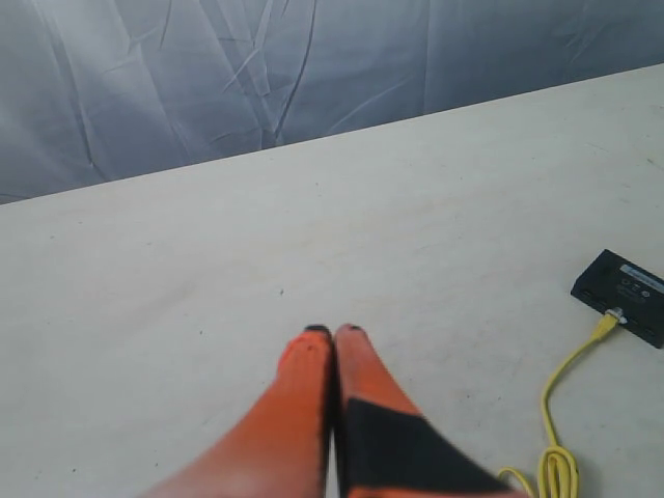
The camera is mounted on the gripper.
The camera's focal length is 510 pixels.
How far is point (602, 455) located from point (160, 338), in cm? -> 37.9 cm
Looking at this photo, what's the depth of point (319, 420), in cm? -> 7.7 cm
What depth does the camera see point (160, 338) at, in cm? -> 47.9 cm
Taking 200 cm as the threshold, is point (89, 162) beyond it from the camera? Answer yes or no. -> no
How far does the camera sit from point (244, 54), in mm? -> 714 mm
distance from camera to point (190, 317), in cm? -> 49.4 cm
